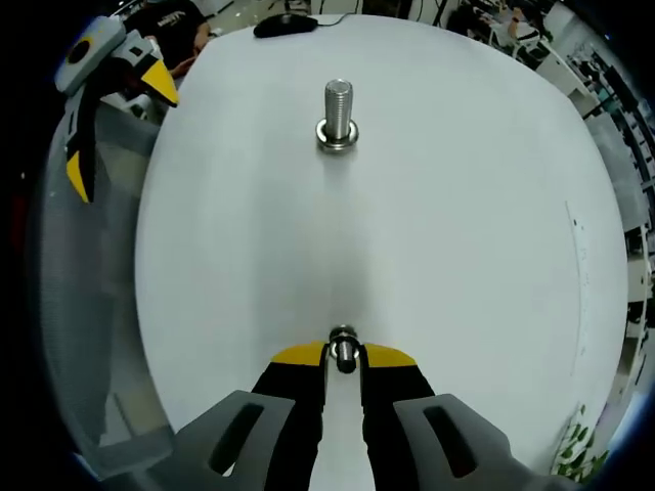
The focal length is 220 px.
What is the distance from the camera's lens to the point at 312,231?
0.16 m

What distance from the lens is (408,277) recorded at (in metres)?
0.16

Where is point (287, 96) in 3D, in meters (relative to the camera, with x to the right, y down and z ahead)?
(-0.051, -0.164, 0.186)

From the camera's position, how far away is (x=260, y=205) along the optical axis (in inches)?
6.52

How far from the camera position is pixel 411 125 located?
18.0cm

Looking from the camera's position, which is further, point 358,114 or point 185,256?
point 358,114

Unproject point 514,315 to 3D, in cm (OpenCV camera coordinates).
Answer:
(17.5, 6.4, 15.2)

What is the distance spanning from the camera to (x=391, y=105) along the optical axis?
0.18m

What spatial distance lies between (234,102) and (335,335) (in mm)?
259

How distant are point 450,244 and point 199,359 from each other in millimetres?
237

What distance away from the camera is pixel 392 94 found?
18.8 cm

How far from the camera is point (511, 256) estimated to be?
0.529ft

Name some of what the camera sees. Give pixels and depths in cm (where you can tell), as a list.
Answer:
- large bolt (339, 103): 11.9 cm
- small bolt (343, 340)

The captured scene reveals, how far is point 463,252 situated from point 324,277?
117mm

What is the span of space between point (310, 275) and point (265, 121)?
6.17 inches

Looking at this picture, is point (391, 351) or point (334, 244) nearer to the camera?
point (391, 351)

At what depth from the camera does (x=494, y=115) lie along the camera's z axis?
191 mm

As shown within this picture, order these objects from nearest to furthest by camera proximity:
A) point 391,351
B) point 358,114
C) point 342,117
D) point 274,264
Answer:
point 391,351, point 342,117, point 274,264, point 358,114
